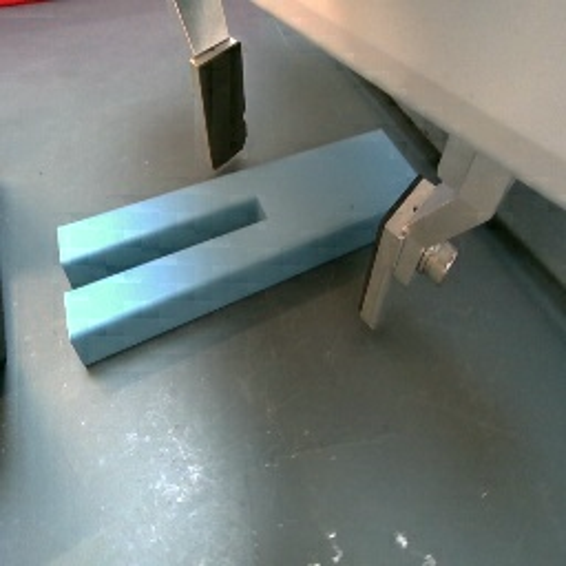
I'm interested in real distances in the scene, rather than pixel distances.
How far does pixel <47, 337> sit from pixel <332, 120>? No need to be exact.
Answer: 16 cm
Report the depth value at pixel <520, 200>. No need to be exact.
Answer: 16 cm
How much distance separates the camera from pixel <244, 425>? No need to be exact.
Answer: 11 cm
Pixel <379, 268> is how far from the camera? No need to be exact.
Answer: 12 cm
